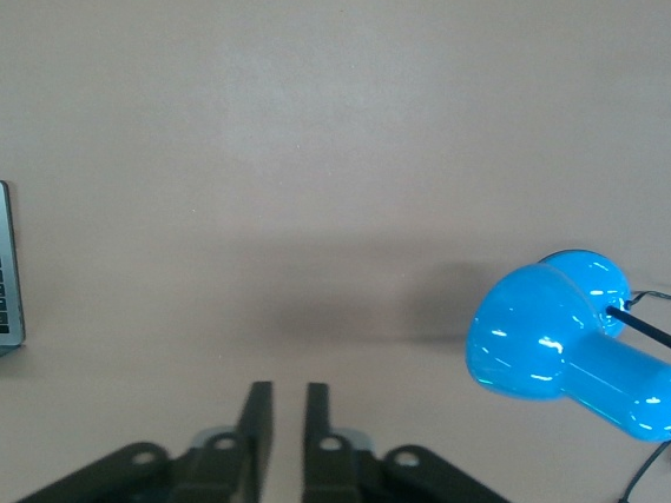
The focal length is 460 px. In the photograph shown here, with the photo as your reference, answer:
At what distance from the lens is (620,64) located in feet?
1.715

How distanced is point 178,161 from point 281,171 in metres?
0.122

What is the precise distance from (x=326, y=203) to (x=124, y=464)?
0.457 meters

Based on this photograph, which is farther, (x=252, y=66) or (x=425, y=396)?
(x=425, y=396)

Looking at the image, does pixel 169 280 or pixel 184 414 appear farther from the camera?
pixel 184 414

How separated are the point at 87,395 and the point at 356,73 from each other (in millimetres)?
533

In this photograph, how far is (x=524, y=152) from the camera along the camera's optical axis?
0.541 metres

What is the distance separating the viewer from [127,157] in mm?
532

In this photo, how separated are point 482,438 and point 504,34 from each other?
0.506 m

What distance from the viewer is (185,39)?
1.663ft

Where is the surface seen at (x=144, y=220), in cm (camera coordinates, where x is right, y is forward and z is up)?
(-23.3, 54.7, 3.7)

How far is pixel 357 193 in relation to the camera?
1.793 feet

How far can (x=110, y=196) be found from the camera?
1.774 ft

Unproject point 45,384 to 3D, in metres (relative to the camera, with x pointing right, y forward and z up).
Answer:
(-0.383, 0.588, -0.176)

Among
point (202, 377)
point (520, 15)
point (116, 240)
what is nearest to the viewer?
point (520, 15)

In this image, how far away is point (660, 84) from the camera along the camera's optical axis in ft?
1.734

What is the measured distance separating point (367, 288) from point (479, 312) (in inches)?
8.63

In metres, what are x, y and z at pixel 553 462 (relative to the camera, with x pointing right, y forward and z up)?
(0.295, 0.624, -0.286)

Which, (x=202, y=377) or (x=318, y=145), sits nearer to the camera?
(x=318, y=145)

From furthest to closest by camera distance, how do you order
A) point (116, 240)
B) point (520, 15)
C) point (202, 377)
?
point (202, 377) → point (116, 240) → point (520, 15)

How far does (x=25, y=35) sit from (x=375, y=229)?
0.461m

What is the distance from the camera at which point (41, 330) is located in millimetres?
573

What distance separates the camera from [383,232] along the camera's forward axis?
1.826 feet
